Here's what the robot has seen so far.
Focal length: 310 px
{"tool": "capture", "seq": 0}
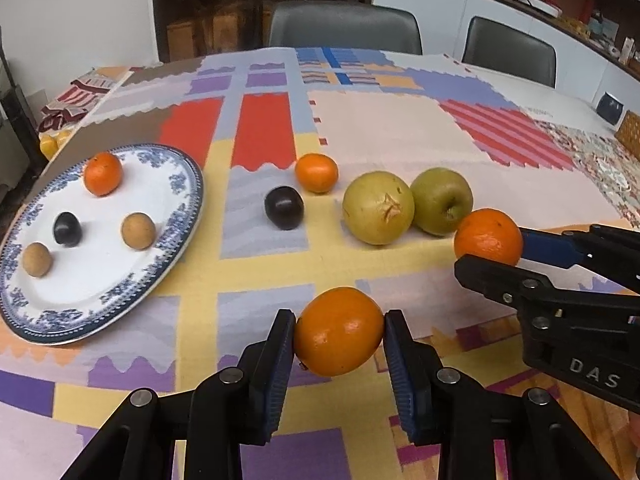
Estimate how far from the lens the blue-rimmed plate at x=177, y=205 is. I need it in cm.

About 21.1cm

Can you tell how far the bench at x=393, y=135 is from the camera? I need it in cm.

About 32.4cm

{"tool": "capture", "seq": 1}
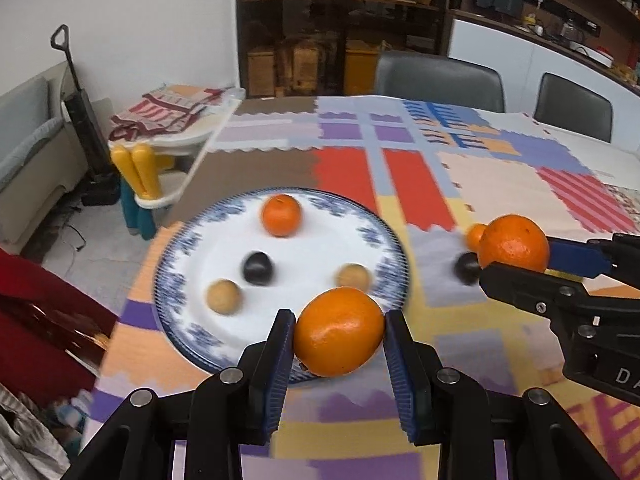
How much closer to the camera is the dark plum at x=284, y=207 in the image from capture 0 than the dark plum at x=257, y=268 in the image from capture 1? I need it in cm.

3.2cm

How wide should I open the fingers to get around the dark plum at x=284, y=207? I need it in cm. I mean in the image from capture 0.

About 3.1cm

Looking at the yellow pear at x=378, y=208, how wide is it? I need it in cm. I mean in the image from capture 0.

About 4.7cm

